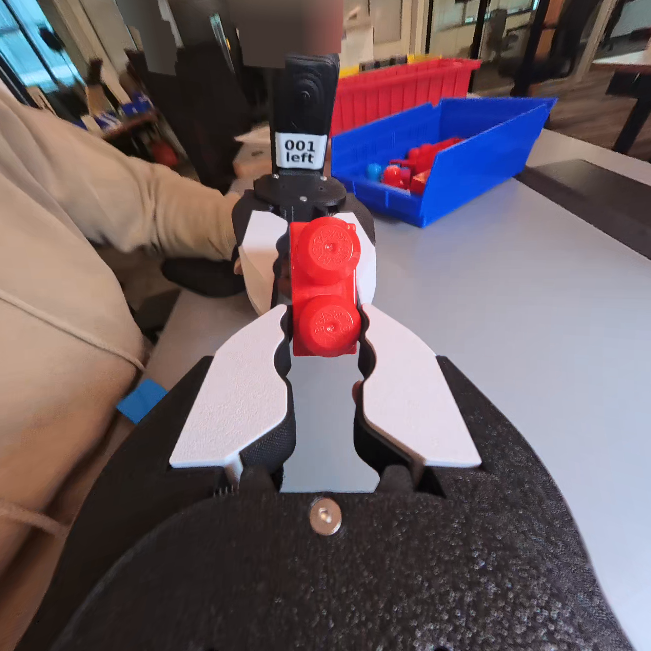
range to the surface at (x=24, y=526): 173 mm.
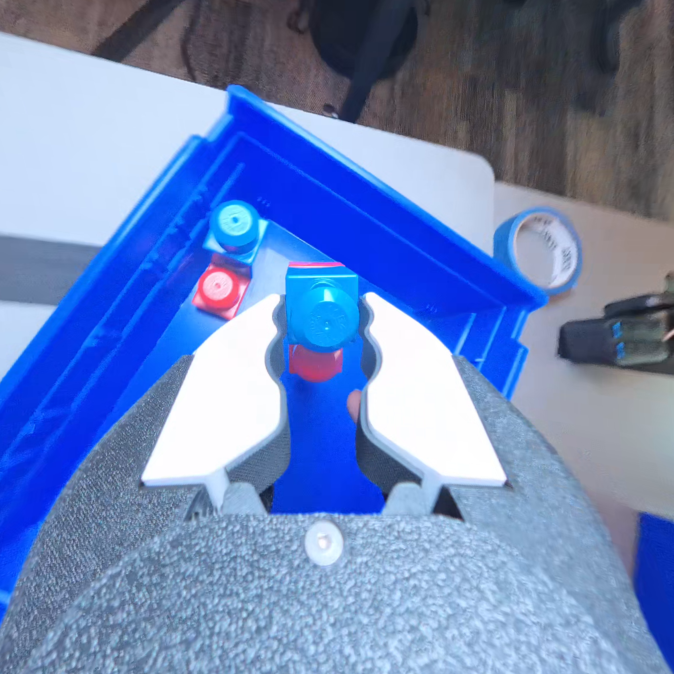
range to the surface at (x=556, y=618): 46 mm.
